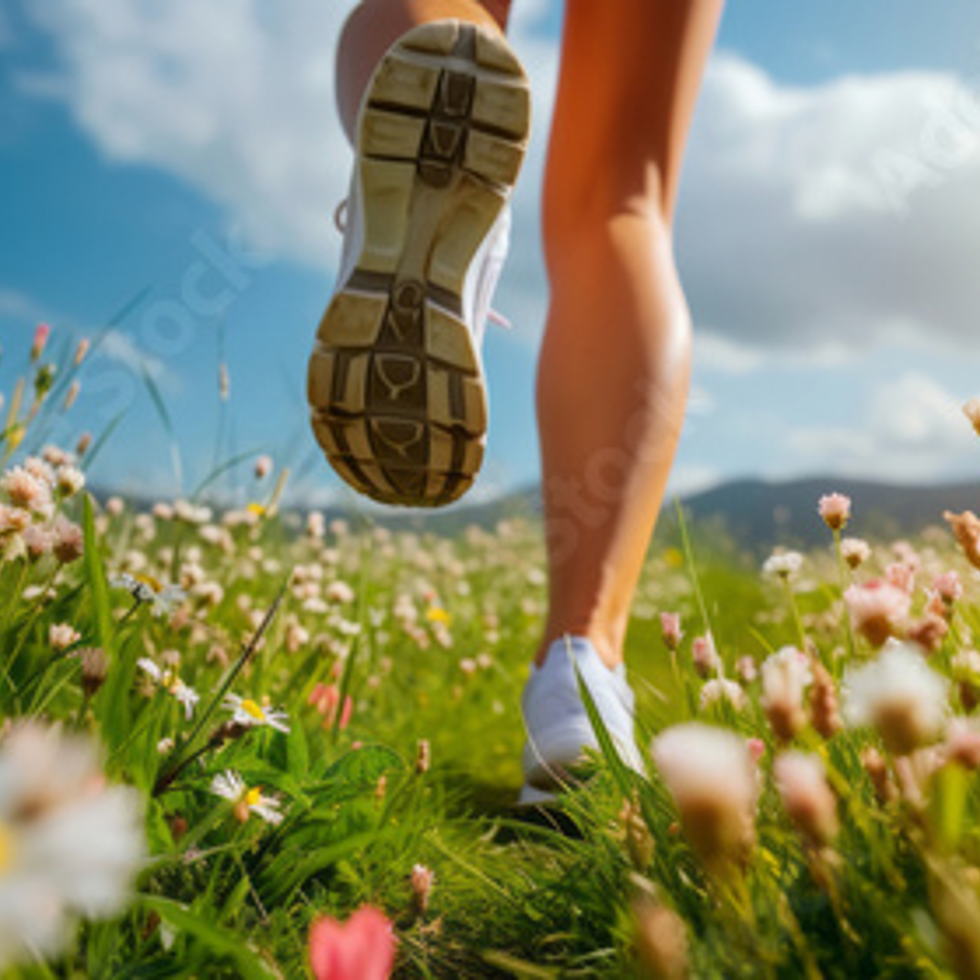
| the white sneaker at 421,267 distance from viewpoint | 73.2 centimetres. |
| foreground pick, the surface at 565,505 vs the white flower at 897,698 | The white flower at 897,698. |
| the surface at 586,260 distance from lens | 82.6 centimetres. |
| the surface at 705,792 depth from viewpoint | 28.8 centimetres. |
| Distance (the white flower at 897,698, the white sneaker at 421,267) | 46.5 centimetres. |
